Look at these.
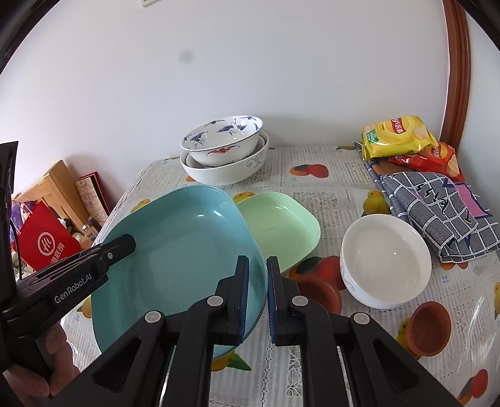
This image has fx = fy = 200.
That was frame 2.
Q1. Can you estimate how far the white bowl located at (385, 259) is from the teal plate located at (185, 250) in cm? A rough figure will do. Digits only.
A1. 24

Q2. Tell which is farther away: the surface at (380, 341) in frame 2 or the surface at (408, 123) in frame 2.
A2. surface at (408, 123) in frame 2

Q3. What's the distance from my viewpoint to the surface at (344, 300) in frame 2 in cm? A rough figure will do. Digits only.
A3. 21

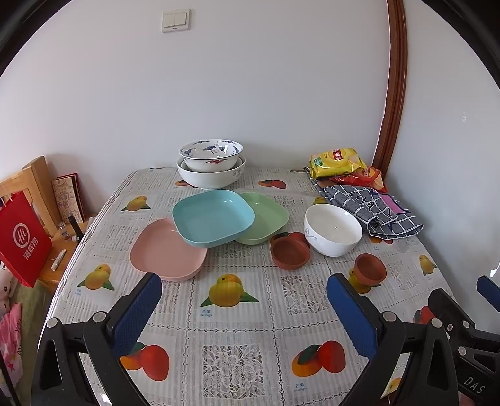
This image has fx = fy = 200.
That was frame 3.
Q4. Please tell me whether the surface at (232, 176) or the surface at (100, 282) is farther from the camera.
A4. surface at (232, 176)

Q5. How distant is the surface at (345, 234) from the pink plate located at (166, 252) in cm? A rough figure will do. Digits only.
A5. 36

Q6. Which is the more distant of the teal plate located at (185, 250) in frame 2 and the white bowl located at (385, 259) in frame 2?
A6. white bowl

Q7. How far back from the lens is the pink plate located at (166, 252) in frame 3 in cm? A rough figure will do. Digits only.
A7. 34

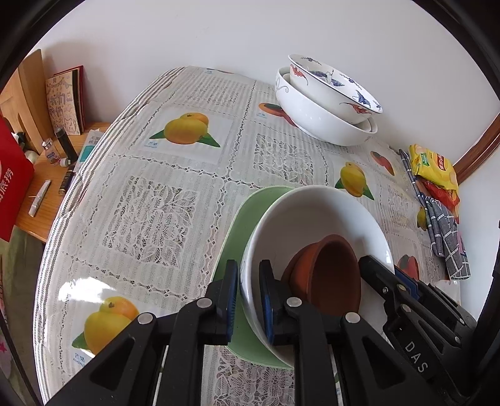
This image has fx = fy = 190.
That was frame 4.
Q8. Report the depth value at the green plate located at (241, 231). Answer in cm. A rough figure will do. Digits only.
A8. 14

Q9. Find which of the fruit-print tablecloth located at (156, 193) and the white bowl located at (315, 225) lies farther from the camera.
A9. fruit-print tablecloth

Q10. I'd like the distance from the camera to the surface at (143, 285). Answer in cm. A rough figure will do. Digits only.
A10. 13

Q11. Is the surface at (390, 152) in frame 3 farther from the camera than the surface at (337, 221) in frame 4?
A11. yes

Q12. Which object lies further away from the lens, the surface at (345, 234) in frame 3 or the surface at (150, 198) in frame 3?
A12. surface at (150, 198) in frame 3

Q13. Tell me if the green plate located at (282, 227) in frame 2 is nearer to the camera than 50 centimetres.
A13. yes

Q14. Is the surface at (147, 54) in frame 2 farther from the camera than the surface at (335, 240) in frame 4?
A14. yes

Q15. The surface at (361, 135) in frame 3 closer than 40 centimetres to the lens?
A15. no

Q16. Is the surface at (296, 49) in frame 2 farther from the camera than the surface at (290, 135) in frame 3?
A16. no

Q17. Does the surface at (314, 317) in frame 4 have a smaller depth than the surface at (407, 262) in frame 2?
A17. yes

